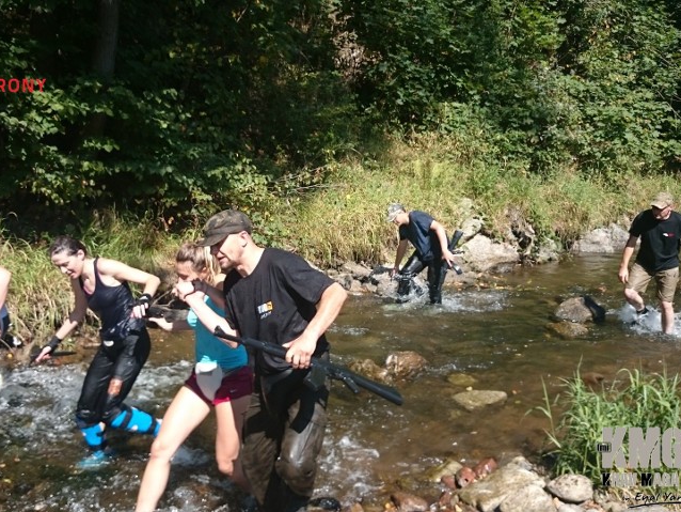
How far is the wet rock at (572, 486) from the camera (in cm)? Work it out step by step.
Opposite edges: (545, 486), (593, 491)
Actual size ≈ 32.1 cm
Apparent size = √((593 − 545)² + (491 − 486)²) = 48 px
Focal length ≈ 660 px
Depth = focal length × actual size / apparent size = 660 × 32.1 / 48 = 441.4 cm
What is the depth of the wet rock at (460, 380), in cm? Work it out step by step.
Opposite edges: (447, 376), (476, 382)
Actual size ≈ 31.1 cm
Apparent size = √((476 − 447)² + (382 − 376)²) = 30 px
Depth = focal length × actual size / apparent size = 660 × 31.1 / 30 = 684.2 cm
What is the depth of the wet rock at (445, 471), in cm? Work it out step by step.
Opposite edges: (430, 482), (459, 462)
Actual size ≈ 27.3 cm
Apparent size = √((459 − 430)² + (482 − 462)²) = 35 px
Depth = focal length × actual size / apparent size = 660 × 27.3 / 35 = 514.8 cm
